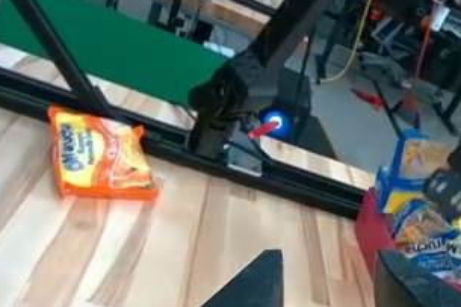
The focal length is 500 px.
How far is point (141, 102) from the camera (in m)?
0.796
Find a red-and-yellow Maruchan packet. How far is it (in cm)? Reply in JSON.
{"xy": [103, 170], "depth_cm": 56.7}
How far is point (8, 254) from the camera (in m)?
0.445
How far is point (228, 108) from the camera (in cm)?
64.5
